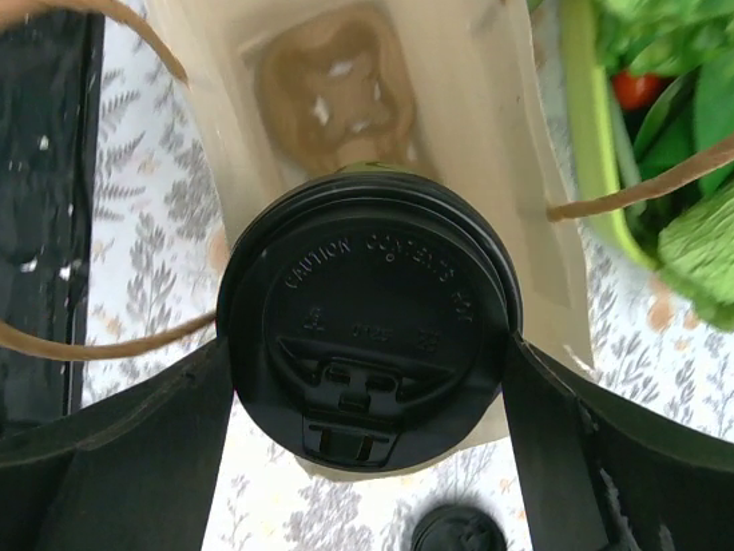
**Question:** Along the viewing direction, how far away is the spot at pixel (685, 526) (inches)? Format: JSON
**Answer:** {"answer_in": 2.3}

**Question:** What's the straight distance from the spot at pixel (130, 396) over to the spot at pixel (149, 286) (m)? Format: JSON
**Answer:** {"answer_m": 0.346}

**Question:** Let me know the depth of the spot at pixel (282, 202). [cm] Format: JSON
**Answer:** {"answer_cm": 13.7}

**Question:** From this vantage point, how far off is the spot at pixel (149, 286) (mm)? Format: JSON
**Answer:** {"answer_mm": 420}

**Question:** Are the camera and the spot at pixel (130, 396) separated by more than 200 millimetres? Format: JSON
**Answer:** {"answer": false}

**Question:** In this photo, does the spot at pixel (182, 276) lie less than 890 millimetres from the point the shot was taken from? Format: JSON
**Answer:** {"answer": true}

